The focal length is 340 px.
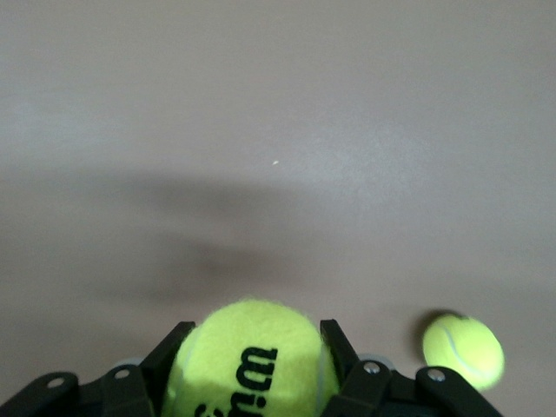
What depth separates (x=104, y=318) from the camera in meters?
0.361

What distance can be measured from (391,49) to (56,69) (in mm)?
339

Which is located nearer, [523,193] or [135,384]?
[135,384]

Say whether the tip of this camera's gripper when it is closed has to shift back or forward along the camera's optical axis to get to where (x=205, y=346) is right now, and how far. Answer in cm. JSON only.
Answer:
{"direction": "back", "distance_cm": 4.1}

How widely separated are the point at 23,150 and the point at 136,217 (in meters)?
0.138

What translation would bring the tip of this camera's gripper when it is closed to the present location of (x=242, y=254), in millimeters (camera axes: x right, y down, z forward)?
(-28, -13, 188)

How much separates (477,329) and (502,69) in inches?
10.03

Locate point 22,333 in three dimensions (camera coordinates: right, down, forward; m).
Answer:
(-0.282, 0.135, 0.364)

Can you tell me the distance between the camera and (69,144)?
0.346 meters

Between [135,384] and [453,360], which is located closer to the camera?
[135,384]

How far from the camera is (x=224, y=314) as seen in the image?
134mm

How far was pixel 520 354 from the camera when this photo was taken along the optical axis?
35.4 cm

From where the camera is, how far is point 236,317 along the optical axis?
0.431 ft

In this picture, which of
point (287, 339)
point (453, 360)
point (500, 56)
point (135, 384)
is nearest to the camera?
point (135, 384)

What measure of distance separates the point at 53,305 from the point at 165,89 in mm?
261

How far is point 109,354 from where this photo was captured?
1.195ft

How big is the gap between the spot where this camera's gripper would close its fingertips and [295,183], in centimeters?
20.2

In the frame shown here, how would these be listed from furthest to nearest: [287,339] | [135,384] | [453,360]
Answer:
[453,360] → [287,339] → [135,384]

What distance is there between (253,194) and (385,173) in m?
0.136

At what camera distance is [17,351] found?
366 mm

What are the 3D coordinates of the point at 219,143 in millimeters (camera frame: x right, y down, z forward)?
(-62, -67, 343)

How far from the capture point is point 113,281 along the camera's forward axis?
357 millimetres

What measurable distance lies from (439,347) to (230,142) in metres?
0.282

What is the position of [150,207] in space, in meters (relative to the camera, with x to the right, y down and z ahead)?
(-0.135, -0.003, 0.350)

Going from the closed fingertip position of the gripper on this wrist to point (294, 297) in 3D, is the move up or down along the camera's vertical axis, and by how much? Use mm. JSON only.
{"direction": "down", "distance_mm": 33}

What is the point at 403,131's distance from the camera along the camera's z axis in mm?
337

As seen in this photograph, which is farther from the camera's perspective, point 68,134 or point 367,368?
point 68,134
